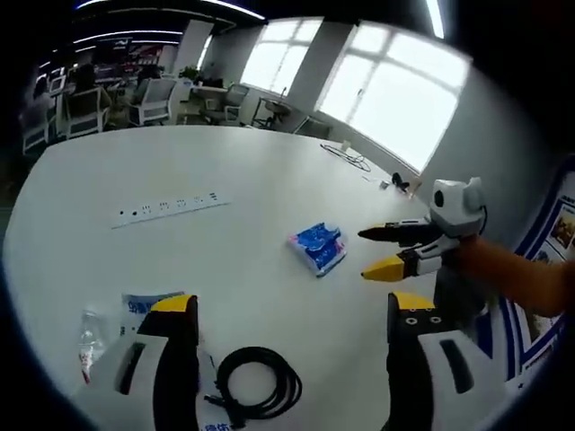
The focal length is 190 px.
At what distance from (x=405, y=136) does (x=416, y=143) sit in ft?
0.52

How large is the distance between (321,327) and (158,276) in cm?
27.6

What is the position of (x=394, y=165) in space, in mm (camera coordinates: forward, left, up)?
(1981, -1219, 575)

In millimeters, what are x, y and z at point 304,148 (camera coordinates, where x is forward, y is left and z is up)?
(1064, -65, 382)

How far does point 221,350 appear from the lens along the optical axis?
0.622ft

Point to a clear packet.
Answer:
(92, 338)

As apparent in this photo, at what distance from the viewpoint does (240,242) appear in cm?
35.5

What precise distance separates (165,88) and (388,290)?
2.58m

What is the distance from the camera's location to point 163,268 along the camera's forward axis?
0.791 feet

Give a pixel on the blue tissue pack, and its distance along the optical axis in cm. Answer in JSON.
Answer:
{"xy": [318, 248], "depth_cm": 38.5}

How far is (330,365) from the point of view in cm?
21.9

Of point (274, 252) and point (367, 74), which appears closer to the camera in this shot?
point (274, 252)

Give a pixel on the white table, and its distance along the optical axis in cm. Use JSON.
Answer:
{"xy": [179, 162], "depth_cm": 48.0}

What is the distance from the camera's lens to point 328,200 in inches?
25.33

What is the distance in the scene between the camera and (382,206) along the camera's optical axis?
83.1cm

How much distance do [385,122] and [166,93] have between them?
269.6 cm

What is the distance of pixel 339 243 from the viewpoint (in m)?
0.46

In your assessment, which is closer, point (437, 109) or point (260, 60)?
point (437, 109)

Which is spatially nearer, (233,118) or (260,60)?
(233,118)

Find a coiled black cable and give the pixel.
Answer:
(255, 393)

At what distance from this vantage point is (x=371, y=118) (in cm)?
205.0
